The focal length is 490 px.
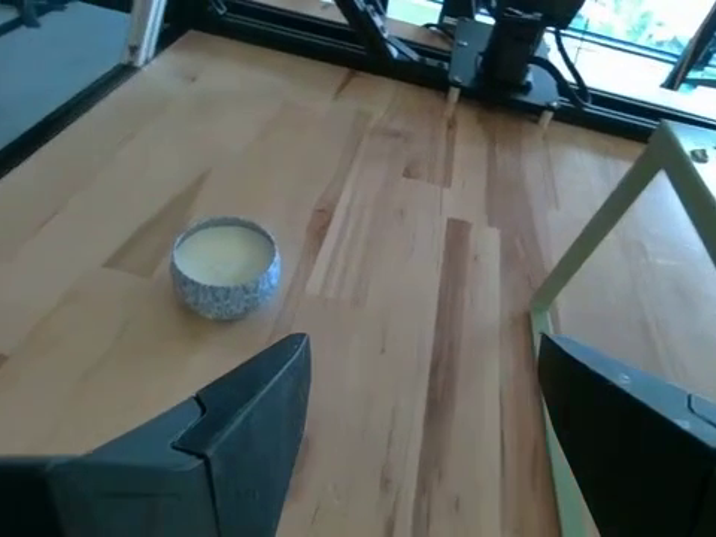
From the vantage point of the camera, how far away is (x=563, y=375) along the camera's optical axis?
0.299 ft

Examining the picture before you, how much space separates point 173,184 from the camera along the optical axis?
371 mm

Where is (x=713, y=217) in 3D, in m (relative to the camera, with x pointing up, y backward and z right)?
(0.020, -0.177, 0.138)

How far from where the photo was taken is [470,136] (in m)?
0.483

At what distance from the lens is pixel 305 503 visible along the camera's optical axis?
0.229 m

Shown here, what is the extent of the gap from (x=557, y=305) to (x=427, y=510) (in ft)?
0.584

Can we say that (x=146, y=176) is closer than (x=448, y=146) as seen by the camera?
Yes

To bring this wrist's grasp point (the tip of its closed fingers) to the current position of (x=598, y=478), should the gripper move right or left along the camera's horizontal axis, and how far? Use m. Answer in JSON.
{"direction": "right", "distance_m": 0.024}

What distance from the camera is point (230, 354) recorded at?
278 millimetres

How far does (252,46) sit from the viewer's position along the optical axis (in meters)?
0.547

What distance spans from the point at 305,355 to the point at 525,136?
1.544ft

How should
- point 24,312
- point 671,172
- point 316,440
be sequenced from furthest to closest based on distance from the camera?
1. point 24,312
2. point 316,440
3. point 671,172

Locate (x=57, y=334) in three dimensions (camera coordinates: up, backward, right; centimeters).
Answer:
(-3.6, -27.2, -16.3)

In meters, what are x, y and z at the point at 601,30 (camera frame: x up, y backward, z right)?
(1.484, -2.896, 1.521)

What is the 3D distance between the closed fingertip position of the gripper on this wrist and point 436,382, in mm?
184

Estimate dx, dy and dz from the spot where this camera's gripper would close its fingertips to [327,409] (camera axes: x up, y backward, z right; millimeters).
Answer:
(-57, -155, -34)

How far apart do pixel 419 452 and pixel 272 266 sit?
0.431 ft

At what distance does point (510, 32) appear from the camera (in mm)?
494

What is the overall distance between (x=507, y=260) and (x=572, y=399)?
0.288m

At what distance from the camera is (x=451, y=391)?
28.0cm

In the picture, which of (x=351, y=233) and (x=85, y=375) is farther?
(x=351, y=233)

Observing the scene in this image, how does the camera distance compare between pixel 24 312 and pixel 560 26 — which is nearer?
pixel 24 312

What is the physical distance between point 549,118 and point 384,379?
1.245 ft

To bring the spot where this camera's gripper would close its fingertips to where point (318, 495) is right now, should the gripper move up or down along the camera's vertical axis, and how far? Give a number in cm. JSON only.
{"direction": "down", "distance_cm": 9.0}

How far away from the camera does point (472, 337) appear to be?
0.309 m

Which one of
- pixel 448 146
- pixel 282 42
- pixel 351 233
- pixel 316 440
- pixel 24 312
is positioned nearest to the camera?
pixel 316 440

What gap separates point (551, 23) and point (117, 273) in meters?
0.468
